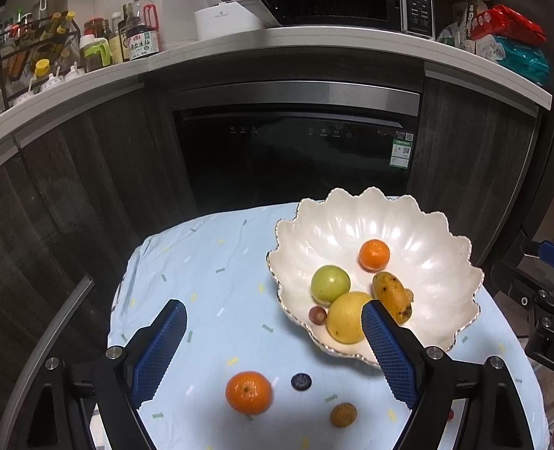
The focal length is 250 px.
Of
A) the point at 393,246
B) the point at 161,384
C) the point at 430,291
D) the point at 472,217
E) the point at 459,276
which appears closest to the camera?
the point at 161,384

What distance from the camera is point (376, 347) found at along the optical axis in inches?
3.53

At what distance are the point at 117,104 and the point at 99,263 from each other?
368 millimetres

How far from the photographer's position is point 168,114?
0.56 m

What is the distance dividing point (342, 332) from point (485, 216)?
0.55 metres

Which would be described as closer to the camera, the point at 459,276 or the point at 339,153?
the point at 459,276

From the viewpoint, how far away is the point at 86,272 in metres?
0.42

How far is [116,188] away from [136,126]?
0.530 feet

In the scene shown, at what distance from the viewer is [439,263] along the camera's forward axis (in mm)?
306

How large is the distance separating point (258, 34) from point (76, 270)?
60.3 centimetres

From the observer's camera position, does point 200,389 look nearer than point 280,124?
Yes

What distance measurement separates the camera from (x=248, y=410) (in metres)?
0.18

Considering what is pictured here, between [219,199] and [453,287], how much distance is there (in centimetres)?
62.5

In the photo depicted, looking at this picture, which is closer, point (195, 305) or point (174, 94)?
point (195, 305)

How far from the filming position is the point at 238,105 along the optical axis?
51.3 cm

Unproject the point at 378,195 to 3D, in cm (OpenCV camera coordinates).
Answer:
(16.4, -5.0, 37.7)

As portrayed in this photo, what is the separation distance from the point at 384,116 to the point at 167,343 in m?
0.52

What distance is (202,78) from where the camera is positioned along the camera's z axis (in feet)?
1.59

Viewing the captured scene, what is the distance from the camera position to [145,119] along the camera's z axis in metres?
0.53

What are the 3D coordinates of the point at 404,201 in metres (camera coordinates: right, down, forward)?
(0.205, -0.040, 0.361)

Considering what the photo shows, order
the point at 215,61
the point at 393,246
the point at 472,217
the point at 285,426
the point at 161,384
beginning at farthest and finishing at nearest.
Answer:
the point at 472,217, the point at 215,61, the point at 393,246, the point at 161,384, the point at 285,426

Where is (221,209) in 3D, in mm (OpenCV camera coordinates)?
(-167, -49, 735)

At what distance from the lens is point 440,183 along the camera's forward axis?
47.9 cm
